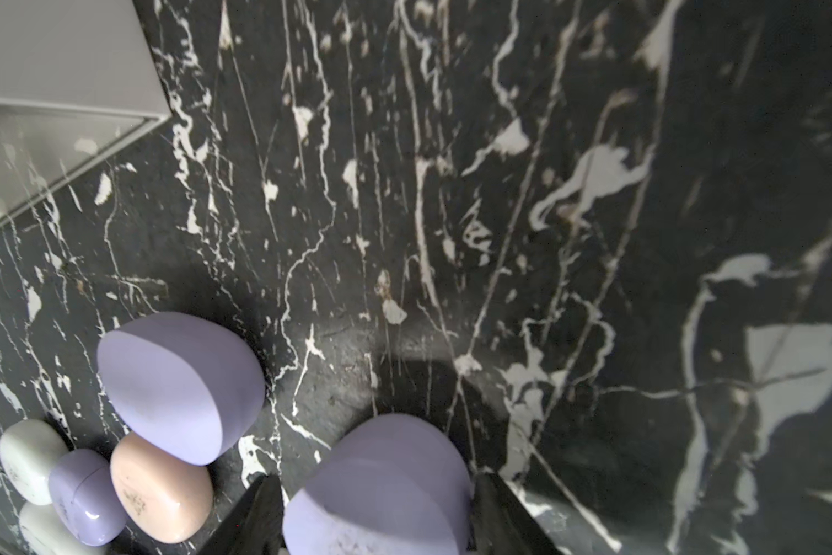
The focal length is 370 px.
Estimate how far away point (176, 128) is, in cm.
12.0
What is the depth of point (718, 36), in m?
0.063
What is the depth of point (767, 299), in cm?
6.9
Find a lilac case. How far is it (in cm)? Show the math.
Location: (91, 512)
Endpoints: (69, 453), (103, 544)
Span in pixels = √((103 - 69)² + (544 - 453)²) = 97 px
Physical span ≈ 4.9 cm
Distance from the camera = focal length × physical span / span in pixels = 370 × 4.9 / 97 = 18.7 cm
